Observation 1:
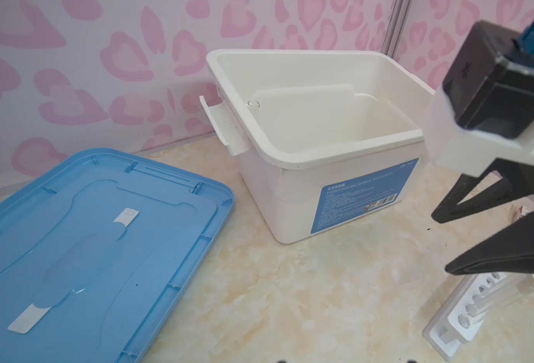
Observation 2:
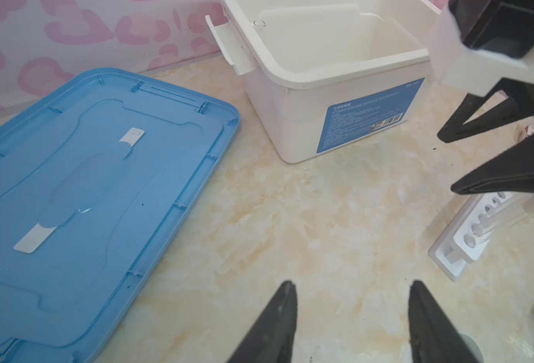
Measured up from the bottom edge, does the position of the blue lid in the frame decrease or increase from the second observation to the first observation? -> Decrease
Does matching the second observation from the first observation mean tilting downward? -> Yes
